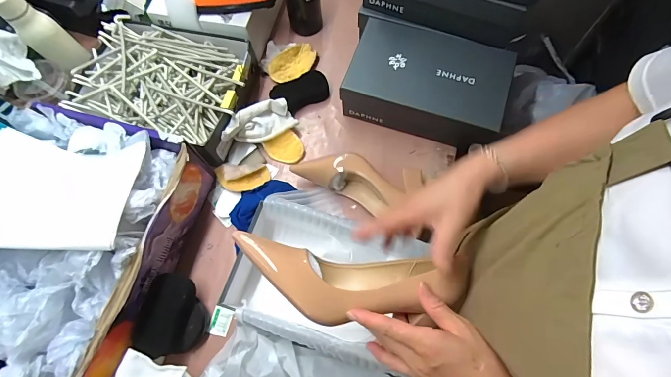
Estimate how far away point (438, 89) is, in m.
0.622
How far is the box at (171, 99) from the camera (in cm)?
69.5
